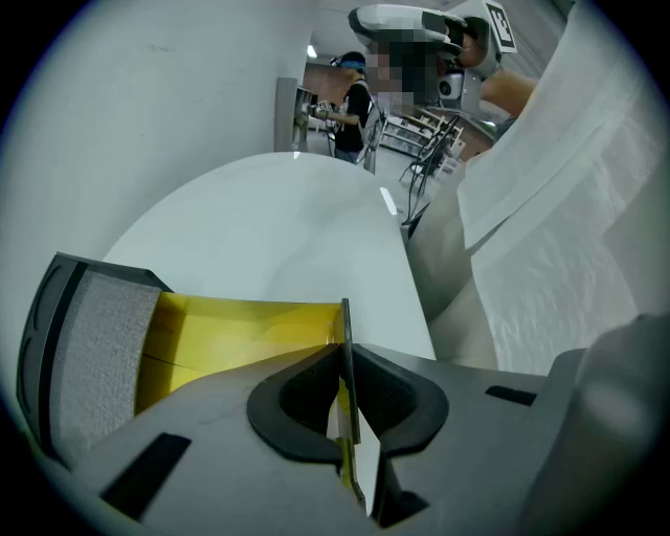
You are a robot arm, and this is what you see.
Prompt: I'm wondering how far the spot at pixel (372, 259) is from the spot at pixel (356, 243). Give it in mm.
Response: about 35 mm

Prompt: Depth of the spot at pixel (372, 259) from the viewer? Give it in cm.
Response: about 22.1 cm

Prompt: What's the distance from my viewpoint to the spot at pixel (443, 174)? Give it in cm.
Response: about 400.0 cm

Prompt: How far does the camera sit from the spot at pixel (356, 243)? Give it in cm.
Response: about 23.5 cm

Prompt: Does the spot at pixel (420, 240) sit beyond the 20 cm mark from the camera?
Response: yes

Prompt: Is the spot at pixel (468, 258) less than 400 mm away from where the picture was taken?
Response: yes

